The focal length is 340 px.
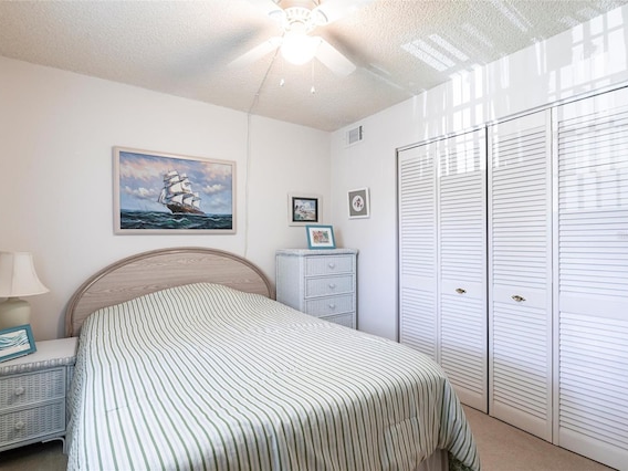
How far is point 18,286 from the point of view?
1.86 metres

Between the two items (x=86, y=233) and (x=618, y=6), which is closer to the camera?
(x=618, y=6)

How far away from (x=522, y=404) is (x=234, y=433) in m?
2.05

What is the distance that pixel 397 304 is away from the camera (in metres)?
3.03

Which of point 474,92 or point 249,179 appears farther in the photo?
point 249,179

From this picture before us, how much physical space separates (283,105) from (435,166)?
1395mm

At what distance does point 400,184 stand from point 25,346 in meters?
2.88

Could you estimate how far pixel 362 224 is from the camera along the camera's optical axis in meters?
3.36

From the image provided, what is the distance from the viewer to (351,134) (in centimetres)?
345

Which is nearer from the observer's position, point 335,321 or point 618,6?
point 618,6

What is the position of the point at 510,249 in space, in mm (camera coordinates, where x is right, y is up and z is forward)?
(1301, -92, 2274)

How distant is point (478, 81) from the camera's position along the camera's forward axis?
2412 mm

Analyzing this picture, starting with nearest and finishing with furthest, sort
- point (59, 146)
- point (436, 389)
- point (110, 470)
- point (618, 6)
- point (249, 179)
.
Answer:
point (110, 470), point (436, 389), point (618, 6), point (59, 146), point (249, 179)

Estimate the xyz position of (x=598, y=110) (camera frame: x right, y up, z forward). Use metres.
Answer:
(1.56, 0.69, 1.90)

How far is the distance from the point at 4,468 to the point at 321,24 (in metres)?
2.83

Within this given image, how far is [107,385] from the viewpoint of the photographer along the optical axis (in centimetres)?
127

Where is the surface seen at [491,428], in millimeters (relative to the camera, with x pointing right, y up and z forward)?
(1159, -1263, 2238)

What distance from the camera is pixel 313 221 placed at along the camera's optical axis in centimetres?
358

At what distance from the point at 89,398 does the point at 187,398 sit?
37cm

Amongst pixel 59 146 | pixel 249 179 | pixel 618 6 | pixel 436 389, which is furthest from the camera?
pixel 249 179

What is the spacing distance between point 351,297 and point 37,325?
2.47 meters

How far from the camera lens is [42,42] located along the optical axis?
1.96 metres

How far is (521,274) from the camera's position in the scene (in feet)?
7.27
